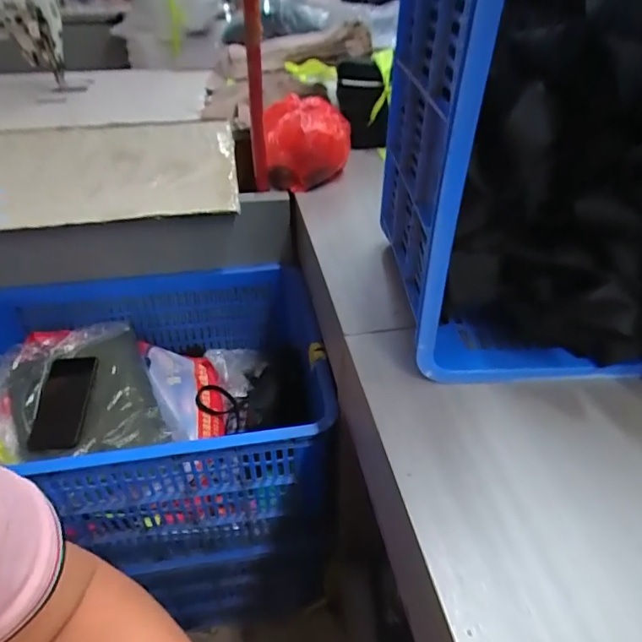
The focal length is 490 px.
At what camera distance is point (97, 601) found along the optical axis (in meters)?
0.34

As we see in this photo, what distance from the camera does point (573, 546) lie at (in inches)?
16.64

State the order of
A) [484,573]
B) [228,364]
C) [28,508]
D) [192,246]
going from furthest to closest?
1. [228,364]
2. [192,246]
3. [484,573]
4. [28,508]

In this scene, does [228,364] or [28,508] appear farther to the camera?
[228,364]

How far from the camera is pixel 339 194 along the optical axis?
2.919 ft

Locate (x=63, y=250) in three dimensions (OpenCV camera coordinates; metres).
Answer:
(-0.415, -0.114, 0.790)

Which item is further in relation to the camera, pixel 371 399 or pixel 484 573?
pixel 371 399

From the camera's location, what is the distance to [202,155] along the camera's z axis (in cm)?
92.0

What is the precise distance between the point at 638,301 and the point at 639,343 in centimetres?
7.2

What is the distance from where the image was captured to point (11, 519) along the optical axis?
0.868ft

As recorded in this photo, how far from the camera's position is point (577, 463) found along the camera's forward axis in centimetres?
47.2

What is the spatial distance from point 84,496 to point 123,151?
0.64 meters

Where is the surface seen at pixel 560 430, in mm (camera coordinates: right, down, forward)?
(242, 111, 495)

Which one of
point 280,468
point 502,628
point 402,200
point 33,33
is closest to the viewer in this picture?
point 502,628

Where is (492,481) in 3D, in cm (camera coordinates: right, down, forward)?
(16.2, 15.2, 46.1)

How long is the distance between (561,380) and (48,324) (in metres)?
0.83

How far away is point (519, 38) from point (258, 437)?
52.9cm

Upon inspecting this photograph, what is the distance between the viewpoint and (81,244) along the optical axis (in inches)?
31.06

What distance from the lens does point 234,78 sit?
4.490ft

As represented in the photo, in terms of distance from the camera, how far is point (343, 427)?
706 mm

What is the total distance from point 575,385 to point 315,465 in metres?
0.40

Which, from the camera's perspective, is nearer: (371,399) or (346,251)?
(371,399)

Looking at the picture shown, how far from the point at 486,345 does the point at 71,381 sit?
909 millimetres
